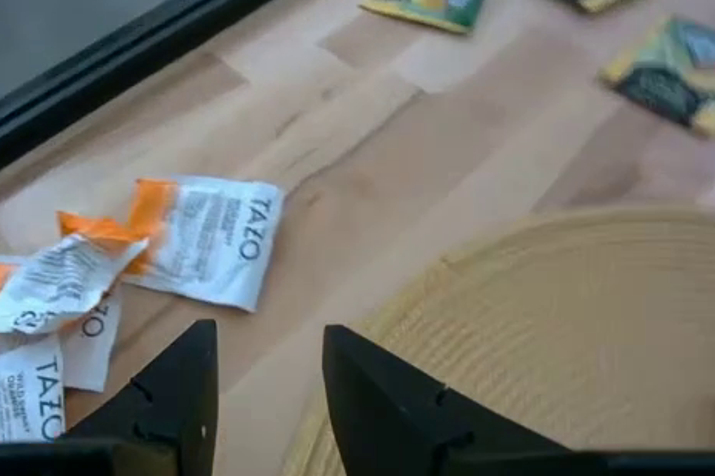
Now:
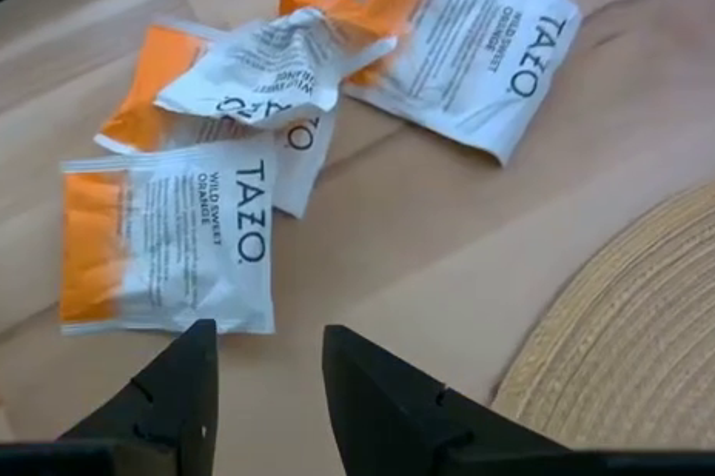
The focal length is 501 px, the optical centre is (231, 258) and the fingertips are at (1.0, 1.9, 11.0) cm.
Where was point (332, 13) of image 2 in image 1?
[90, 234]
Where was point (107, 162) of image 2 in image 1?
out of view
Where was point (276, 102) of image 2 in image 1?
[52, 311]
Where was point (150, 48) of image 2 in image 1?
out of view
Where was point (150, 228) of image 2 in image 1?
out of view
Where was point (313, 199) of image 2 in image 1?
[110, 373]
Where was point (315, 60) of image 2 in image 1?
[88, 269]
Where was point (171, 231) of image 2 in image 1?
out of view
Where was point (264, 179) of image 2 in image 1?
[57, 370]
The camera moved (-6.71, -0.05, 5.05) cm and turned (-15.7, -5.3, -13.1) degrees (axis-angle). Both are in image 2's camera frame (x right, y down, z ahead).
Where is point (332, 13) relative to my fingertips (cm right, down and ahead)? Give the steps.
In image 1: (90, 234)
Lens distortion: small
With the camera's turn undone = (90, 234) rotated by (15.7, 5.3, 13.1) degrees = (157, 66)
Disparity in x = 157 − 332 = -175 px
Pixels from centre = 157 − 231 = -74 px
Depth = (focal length × move right − pixels from centre × move ahead) / disparity = (501 × (-6.71) − (-74) × 5.05) / (-175) = (-3361.71 − (-373.7)) / (-175) = -2988.01 / (-175) = 17.1 cm
Right of the camera = (x − centre x) × depth / focal length = (332 − 231) × 17.1 / 501 = 3.4 cm
Down from the camera = (y − centre y) × depth / focal length = (13 − 258) × 17.1 / 501 = -8.4 cm
Offset = (right, down, depth) − fingertips = (3.4, -8.4, 17.1) − (1.0, 1.9, 11.0) = (2.4, -10.3, 6.1) cm
Is that point where the fingertips would close? no
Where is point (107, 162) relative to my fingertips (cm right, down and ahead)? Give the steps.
In image 1: out of view, so can't triangulate
Depth ≈ 18.6 cm
Right of the camera = (x − centre x) × depth / focal length = (107 − 231) × 18.6 / 501 = -4.6 cm
Down from the camera = (y − centre y) × depth / focal length = (162 − 258) × 18.6 / 501 = -3.6 cm
Offset = (right, down, depth) − fingertips = (-4.6, -3.6, 18.6) − (1.0, 1.9, 11.0) = (-5.6, -5.5, 7.6) cm
Is that point where the fingertips would close? no
